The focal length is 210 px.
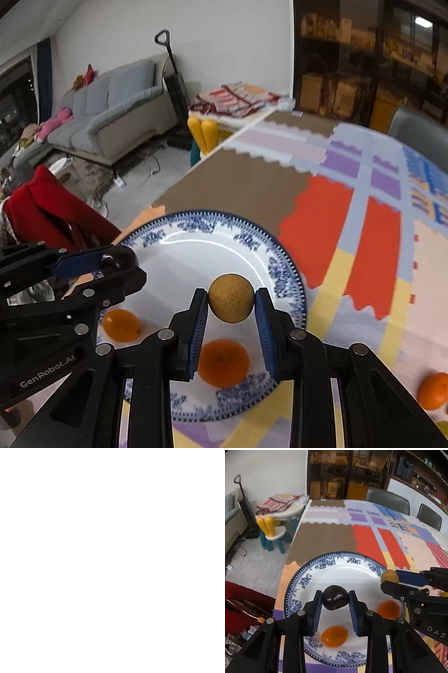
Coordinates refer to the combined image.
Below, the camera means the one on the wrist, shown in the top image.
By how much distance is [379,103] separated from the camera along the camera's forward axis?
696 mm

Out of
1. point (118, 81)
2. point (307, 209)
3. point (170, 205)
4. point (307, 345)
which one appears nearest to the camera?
point (307, 345)

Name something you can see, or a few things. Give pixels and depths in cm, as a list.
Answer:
- plate [194, 221]: 24.3 cm
- tan speckled round fruit [232, 302]: 10.6 cm
- patchwork cloth [383, 241]: 20.9 cm
- red-draped chair [49, 210]: 30.4 cm

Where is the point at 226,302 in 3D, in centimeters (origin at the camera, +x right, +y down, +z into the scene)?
(0.1, 4.1, 10.7)

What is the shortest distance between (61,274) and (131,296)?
90 mm

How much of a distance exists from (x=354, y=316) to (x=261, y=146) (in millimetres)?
311

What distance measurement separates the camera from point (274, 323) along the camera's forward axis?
0.259ft

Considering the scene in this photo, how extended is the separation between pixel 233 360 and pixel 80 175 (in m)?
2.396

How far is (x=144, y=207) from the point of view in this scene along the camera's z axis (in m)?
1.377

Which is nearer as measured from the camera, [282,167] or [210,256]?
[210,256]

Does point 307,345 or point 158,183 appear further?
point 158,183

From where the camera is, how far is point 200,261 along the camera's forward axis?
0.215 m

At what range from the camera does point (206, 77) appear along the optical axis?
1459mm

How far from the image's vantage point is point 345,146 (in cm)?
35.8

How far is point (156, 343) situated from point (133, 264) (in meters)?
0.087

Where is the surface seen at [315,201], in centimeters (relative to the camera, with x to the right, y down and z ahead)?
(12.1, -3.2, 26.3)

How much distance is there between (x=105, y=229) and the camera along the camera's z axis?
0.387m

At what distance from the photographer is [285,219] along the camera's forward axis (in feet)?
0.810
